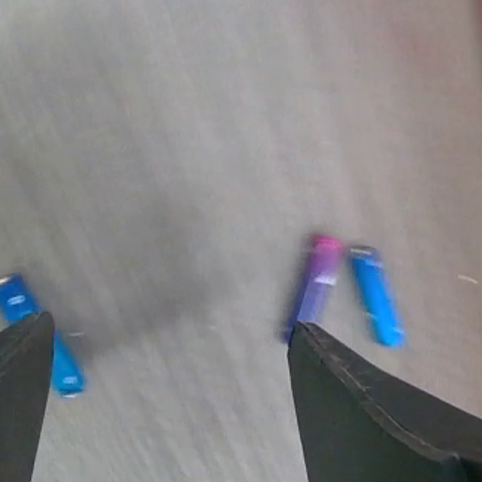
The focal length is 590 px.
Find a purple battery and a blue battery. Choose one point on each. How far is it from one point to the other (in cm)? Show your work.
Purple battery: at (318, 281), depth ≈ 21.3 cm
Blue battery: at (364, 258), depth ≈ 22.1 cm
Offset in the image plane ≈ 2.1 cm
Depth offset = 22.1 - 21.3 = 0.8 cm
Straight-line distance = √(offset in the image plane² + depth offset²) = √(2.1² + 0.8²) = 2.2 cm
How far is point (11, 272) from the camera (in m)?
0.178
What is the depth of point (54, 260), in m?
0.182
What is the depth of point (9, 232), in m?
0.176
